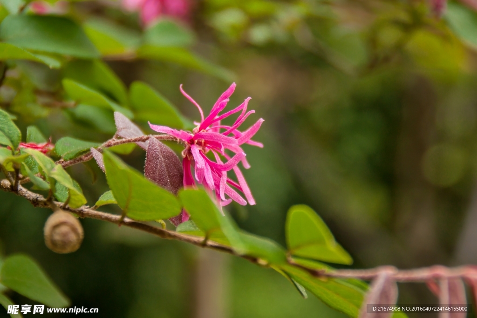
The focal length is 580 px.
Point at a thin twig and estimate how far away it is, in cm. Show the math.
Position in the image: (112, 144)
Opposite edges: (56, 162), (179, 139)
Apparent size = √((179 − 56)² + (162 − 139)²) = 125 px
Real size ≈ 3.0 cm
Distance = focal length × real size / apparent size = 580 × 3.0 / 125 = 13.9 cm
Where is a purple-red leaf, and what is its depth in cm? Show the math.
Position in the image: (164, 170)
Opposite edges: (153, 138), (181, 221)
Apparent size = √((181 − 153)² + (221 − 138)²) = 88 px
Real size ≈ 2.1 cm
Distance = focal length × real size / apparent size = 580 × 2.1 / 88 = 13.8 cm
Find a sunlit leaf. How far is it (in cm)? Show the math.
Position in the image: (91, 97)
Opposite edges: (62, 82), (132, 115)
Apparent size = √((132 − 62)² + (115 − 82)²) = 77 px
Real size ≈ 2.3 cm
Distance = focal length × real size / apparent size = 580 × 2.3 / 77 = 17.3 cm
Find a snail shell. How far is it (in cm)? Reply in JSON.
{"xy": [63, 233], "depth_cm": 11.7}
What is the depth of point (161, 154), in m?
0.14
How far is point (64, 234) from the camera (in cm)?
11.7
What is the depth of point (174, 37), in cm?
23.9
